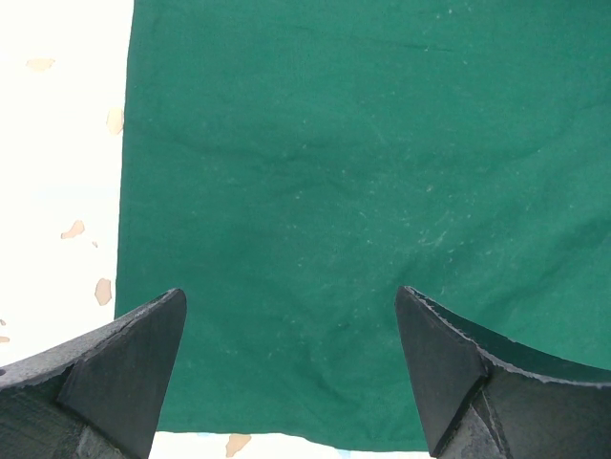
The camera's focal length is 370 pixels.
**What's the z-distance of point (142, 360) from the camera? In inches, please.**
4.2

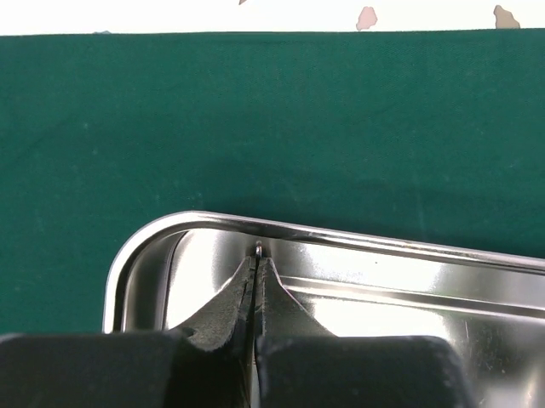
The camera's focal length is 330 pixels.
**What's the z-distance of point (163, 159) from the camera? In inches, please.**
5.7

